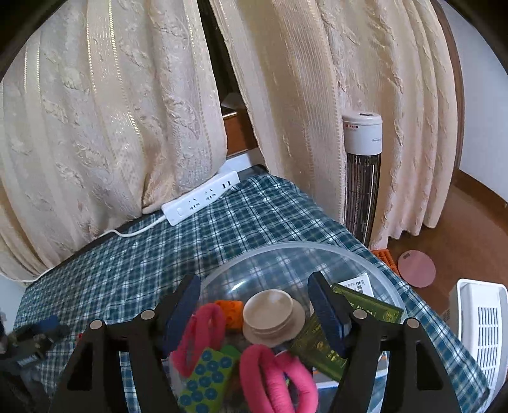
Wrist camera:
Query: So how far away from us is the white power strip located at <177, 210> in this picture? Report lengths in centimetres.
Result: I'd estimate 39.2 centimetres.
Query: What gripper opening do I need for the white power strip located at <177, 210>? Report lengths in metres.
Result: About 0.046 metres, judging by the image.
